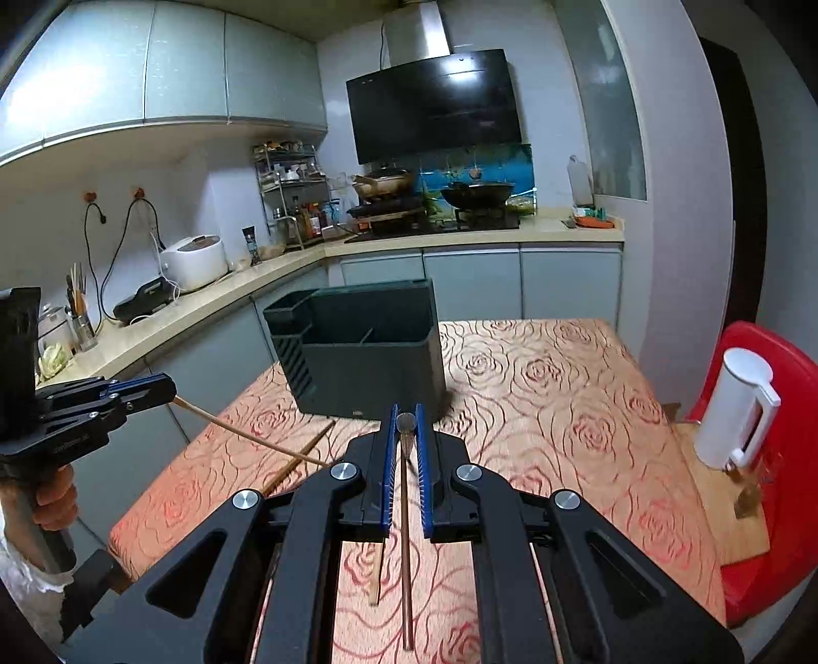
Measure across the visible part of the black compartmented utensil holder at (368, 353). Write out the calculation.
Physical size ≈ 17.4 cm
Opposite edges: (347, 285), (363, 419)
Apparent size = √((363 - 347)² + (419 - 285)²) = 135 px
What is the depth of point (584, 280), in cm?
98.2
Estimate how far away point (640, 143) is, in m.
0.554
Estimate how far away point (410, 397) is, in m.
0.366
